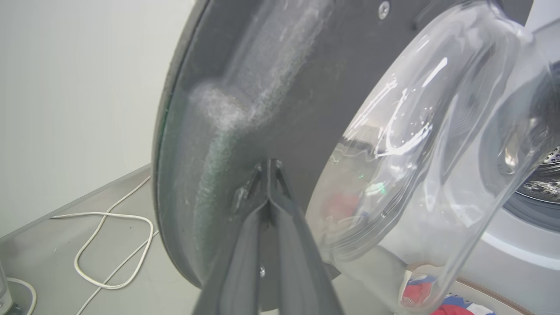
- the surface at (89, 243) camera range (inches): 25
- the surface at (172, 287) distance from the surface at (86, 279) (inches): 9
- true distance the surface at (89, 243) to the surface at (51, 300) (inches): 6
- the surface at (138, 258) depth (inches): 24
- estimated depth of the surface at (86, 279) (inches): 21
- the surface at (172, 287) distance to camera (inches): 22
